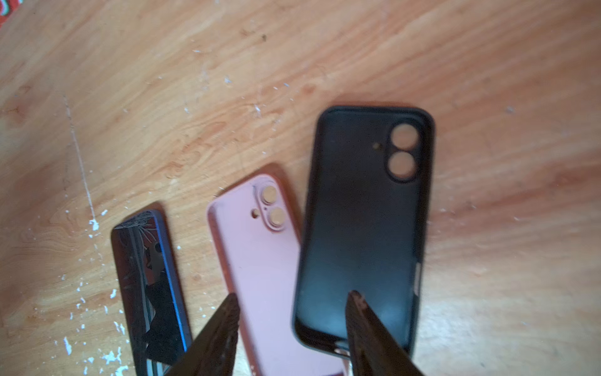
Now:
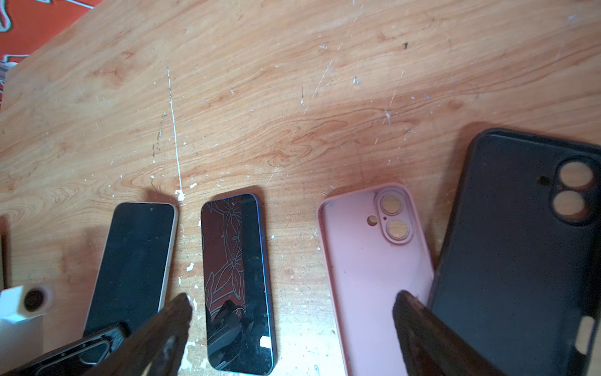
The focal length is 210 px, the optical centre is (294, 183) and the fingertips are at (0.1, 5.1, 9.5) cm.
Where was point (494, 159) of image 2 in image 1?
[338, 135]
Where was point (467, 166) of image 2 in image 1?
[316, 146]
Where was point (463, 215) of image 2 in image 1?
[320, 194]
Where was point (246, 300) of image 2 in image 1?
[160, 315]
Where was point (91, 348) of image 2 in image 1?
out of view
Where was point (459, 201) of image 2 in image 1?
[316, 181]
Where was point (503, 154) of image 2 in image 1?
[345, 129]
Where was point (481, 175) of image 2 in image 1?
[330, 153]
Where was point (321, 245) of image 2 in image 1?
[213, 247]
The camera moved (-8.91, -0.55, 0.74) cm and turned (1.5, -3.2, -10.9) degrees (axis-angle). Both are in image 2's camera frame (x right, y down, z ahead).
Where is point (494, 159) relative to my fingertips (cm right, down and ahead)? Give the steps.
Match in image 1: (338, 135)
Lens distortion: small
Without the rotation = (338, 135) rotated by (-1.5, 3.2, 10.9) degrees = (358, 150)
Shift in x = 358 - 494 = -136 px
Pixels from centre = 358 - 294 = 64 px
Depth = (focal length × move right - pixels from centre × move ahead) / shift = (210 × (-8.91) - 64 × 0.74) / (-136) = (-1871.1 - 47.36) / (-136) = -1918.46 / (-136) = 14.1 cm
Right of the camera = (x - centre x) × depth / focal length = (494 - 294) × 14.1 / 210 = 13.4 cm
Down from the camera = (y - centre y) × depth / focal length = (159 - 183) × 14.1 / 210 = -1.6 cm
From the fingertips = (right, down, depth) - fingertips = (13.4, -1.6, 14.1) - (0.1, 5.1, 9.5) = (13.3, -6.7, 4.6) cm
Would the fingertips close on that exact spot? no
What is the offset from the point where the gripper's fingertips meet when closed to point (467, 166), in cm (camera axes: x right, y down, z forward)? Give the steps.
Match in image 1: (316, 146)
Lens distortion: small
Without the rotation = (316, 146) rotated by (-1.5, 3.2, 10.9) degrees = (334, 157)
Shift in x = 334 - 467 = -133 px
Pixels from centre = 334 - 294 = 40 px
Depth = (focal length × move right - pixels from centre × move ahead) / shift = (210 × (-8.91) - 40 × 0.74) / (-133) = (-1871.1 - 29.6) / (-133) = -1900.7 / (-133) = 14.3 cm
Right of the camera = (x - centre x) × depth / focal length = (467 - 294) × 14.3 / 210 = 11.8 cm
Down from the camera = (y - centre y) × depth / focal length = (166 - 183) × 14.3 / 210 = -1.2 cm
From the fingertips = (right, down, depth) - fingertips = (11.8, -1.2, 14.3) - (0.1, 5.1, 9.5) = (11.7, -6.3, 4.8) cm
Would the fingertips close on that exact spot? no
